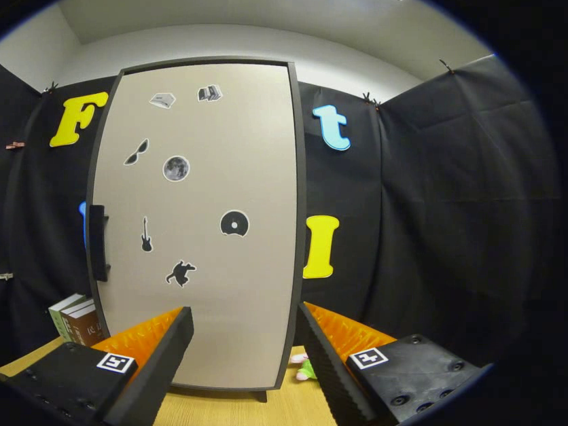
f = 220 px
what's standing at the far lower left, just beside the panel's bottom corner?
A few books standing upright.
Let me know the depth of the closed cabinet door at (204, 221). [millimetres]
322
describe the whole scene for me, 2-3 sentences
A wide-angle view shows a tall pale panel with a dark frame and a black handle, covered in black-and-white stickers and standing on a light wooden surface. Black fabric hangs behind it with big yellow and blue letters on it, and some books stand at the lower left. Two gripper fingers with orange inner faces and square markers reach in from the bottom.
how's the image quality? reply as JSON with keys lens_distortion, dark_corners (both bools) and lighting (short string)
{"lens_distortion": true, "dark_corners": true, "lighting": "indoor, adequate on the panel, dim toward the right edge"}
